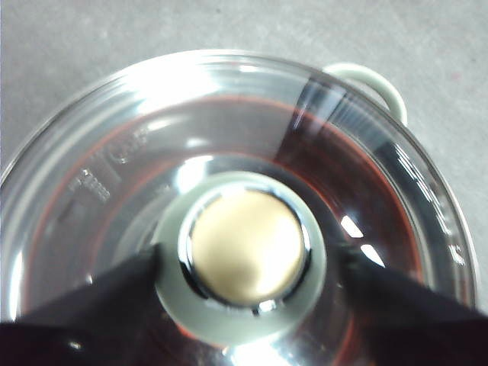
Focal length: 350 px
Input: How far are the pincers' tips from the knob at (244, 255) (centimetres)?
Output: 1.2cm
